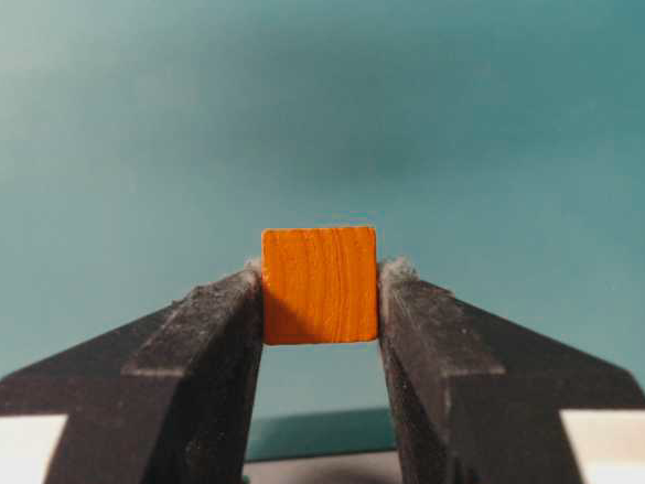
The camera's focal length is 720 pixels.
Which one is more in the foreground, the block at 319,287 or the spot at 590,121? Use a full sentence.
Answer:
Measured from the camera, the closer of the block at 319,287 and the spot at 590,121 is the block at 319,287.
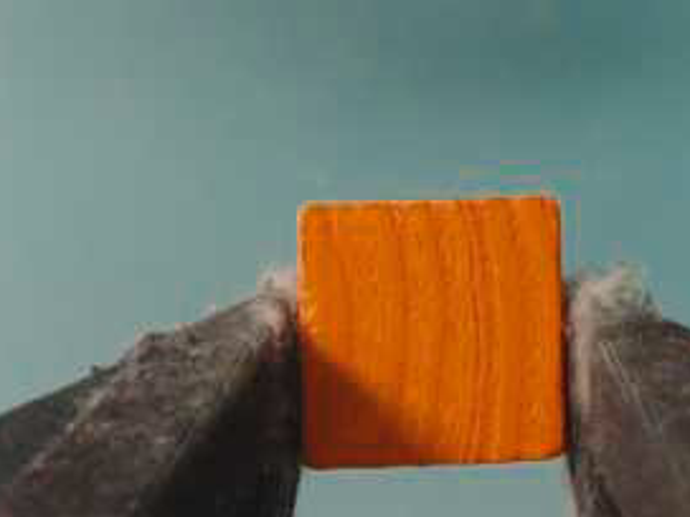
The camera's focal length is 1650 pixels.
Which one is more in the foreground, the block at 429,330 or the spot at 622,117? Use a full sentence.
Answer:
Measured from the camera, the closer of the block at 429,330 and the spot at 622,117 is the block at 429,330.
